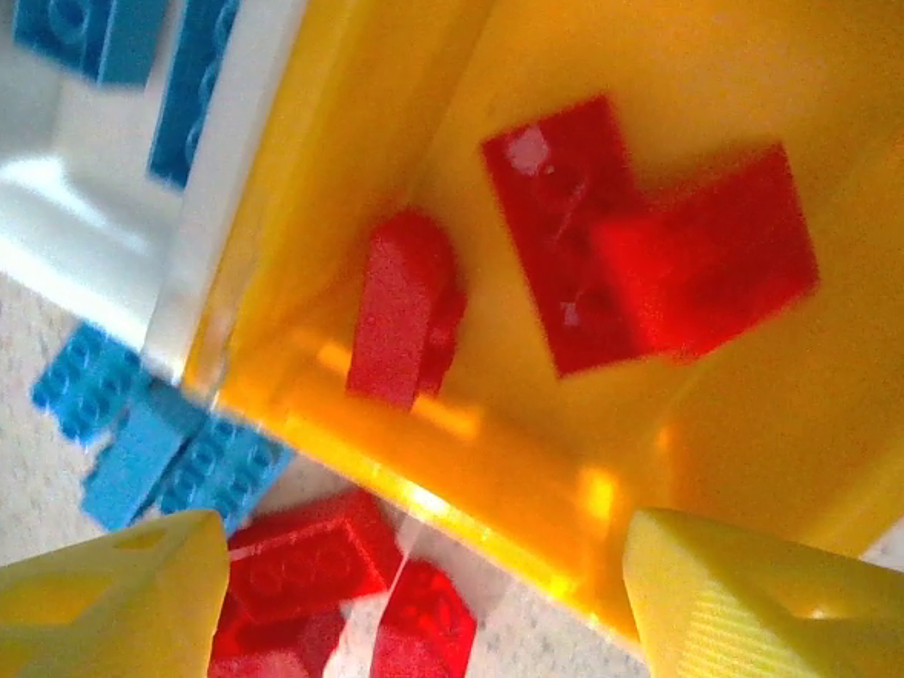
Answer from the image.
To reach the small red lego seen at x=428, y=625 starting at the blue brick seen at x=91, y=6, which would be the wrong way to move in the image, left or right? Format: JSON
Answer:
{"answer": "left"}
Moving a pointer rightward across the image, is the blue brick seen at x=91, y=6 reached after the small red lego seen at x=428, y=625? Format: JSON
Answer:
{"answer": "no"}
